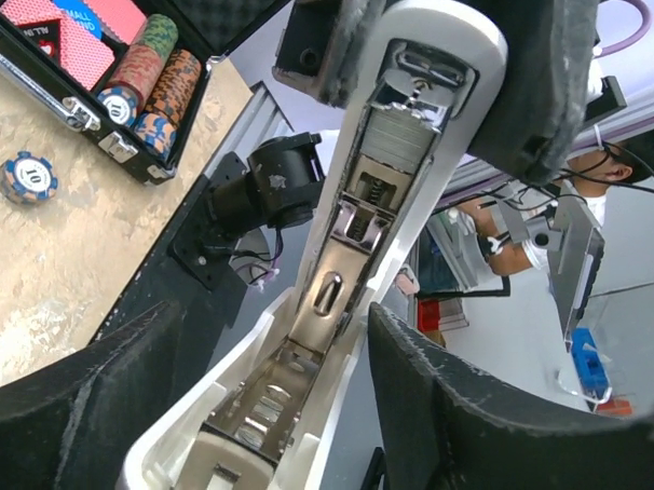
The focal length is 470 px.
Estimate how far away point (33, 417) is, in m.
0.065
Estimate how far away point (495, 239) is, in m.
1.404
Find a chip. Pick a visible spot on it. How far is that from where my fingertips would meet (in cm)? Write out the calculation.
Where the fingertips would meet: at (273, 311), depth ≈ 14.8 cm
Chip: at (26, 179), depth ≈ 35.0 cm
Ahead = object depth - fingertip depth = 35.0 - 14.8 = 20.2 cm
Right of the fingertips ≈ -19.9 cm
Down from the fingertips ≈ -6.6 cm
Distance = sqrt(ahead^2 + right^2 + down^2) = sqrt(20.2^2 + (-19.9)^2 + (-6.6)^2) = 29.1 cm
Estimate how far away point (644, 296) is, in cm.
279.9
